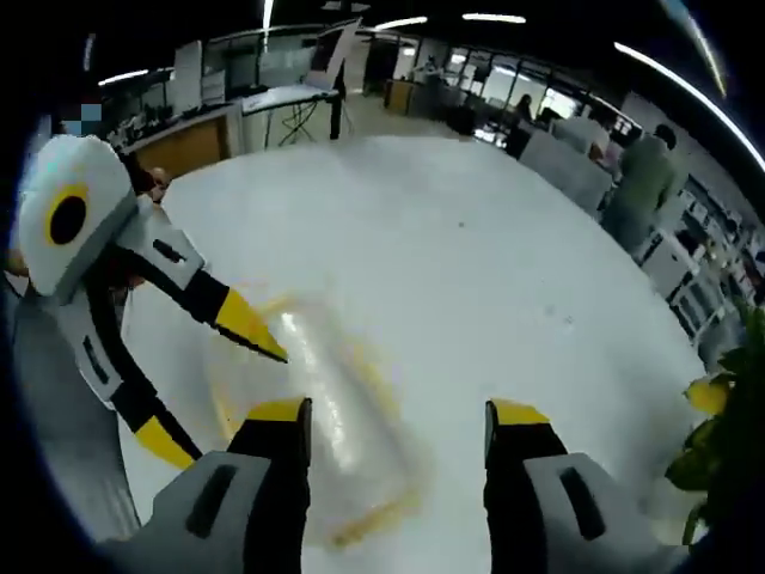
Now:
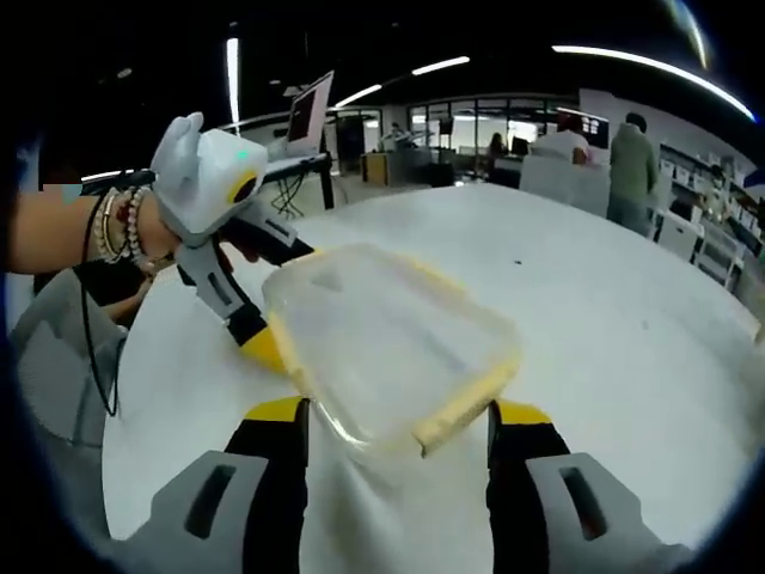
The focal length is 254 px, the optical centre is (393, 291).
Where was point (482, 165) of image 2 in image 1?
[506, 122]
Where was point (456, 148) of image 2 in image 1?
[485, 98]
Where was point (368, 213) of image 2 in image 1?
[363, 149]
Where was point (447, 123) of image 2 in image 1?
[484, 72]
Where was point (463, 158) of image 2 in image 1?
[490, 108]
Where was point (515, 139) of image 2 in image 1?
[547, 109]
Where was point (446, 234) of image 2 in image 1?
[417, 184]
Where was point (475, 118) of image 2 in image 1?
[515, 75]
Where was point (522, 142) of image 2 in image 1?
[551, 115]
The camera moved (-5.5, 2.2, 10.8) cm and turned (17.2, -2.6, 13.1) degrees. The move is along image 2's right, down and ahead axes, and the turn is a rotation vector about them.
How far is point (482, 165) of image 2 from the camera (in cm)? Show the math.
Same point in image 1: (506, 122)
Lens distortion: too large to triangulate
Estimated depth: about 426.5 cm
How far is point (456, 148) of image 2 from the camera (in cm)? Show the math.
Same point in image 1: (485, 98)
Lens distortion: too large to triangulate
Estimated depth: about 467.8 cm
